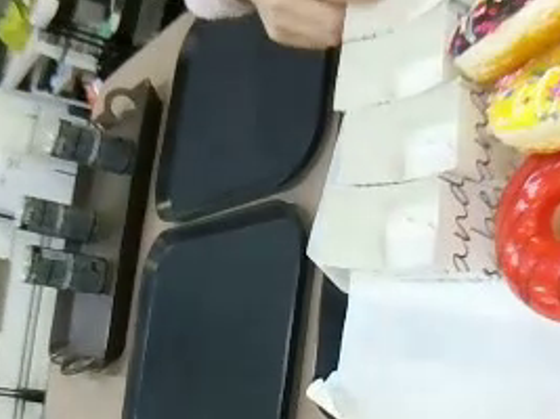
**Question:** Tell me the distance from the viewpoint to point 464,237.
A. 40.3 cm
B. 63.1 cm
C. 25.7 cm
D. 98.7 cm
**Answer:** A

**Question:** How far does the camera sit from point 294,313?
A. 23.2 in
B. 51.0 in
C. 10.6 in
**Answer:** A

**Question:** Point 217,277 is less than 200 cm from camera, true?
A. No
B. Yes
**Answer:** B

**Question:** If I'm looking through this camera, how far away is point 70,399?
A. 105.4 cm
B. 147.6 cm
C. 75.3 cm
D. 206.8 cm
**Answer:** A

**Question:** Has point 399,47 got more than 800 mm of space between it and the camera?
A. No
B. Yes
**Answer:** A

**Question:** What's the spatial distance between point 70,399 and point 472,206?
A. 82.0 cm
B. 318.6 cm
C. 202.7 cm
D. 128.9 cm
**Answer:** A

